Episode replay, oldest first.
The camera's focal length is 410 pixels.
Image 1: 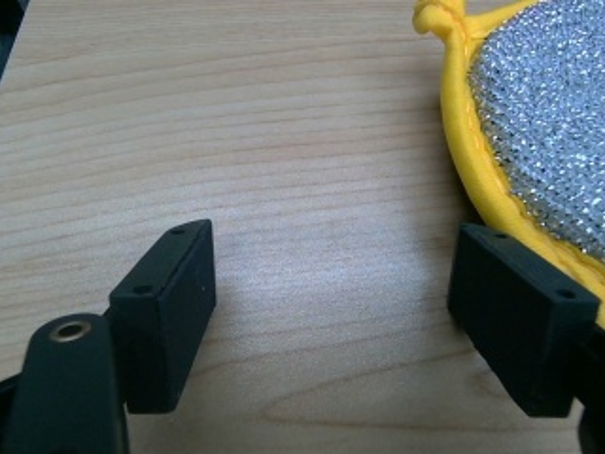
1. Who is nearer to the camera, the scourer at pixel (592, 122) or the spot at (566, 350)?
The spot at (566, 350)
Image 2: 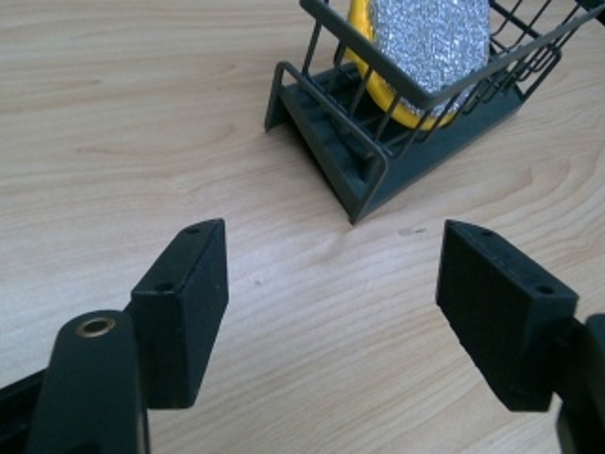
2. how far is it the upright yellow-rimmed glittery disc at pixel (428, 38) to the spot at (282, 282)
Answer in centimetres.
Roughly 15.7 cm
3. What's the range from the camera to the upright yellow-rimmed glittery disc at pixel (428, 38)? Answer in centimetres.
Roughly 22.6 cm
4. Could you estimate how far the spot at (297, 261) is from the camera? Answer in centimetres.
Roughly 24.1 cm
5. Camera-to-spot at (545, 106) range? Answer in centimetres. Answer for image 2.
Roughly 40.1 cm
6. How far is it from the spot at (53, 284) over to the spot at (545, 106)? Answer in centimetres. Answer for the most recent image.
Roughly 43.7 cm
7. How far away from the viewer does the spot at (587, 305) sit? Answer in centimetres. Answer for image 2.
Roughly 28.0 cm
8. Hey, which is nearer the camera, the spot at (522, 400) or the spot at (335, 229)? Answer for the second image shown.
The spot at (522, 400)
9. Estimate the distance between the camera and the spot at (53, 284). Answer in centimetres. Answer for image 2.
Roughly 19.9 cm
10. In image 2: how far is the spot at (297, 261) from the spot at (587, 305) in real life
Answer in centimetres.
Roughly 20.3 cm
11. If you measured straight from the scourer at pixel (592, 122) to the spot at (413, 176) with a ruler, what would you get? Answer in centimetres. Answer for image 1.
Roughly 4.9 cm
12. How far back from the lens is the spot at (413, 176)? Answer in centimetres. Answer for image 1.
Roughly 13.0 cm
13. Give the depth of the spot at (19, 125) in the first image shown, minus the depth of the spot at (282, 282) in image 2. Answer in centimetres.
-9.4 cm
